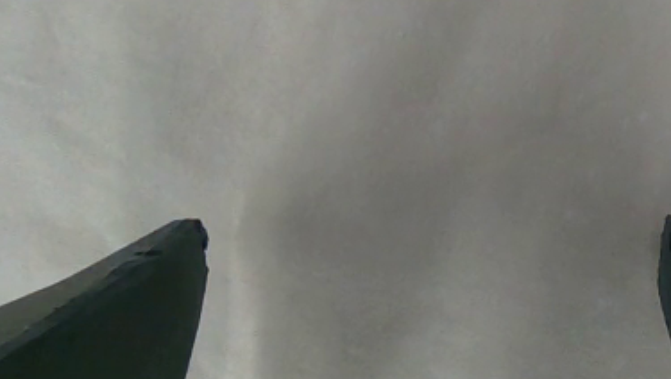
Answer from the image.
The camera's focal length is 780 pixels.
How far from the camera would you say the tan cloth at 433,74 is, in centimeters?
Approximately 15.9 cm.

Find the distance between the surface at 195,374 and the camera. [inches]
Approximately 7.0 in.

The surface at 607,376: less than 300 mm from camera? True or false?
True.

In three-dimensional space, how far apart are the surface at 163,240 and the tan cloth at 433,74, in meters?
Approximately 0.063 m.

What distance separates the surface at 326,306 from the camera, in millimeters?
Approximately 168 mm.

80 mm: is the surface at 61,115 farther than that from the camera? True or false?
True.

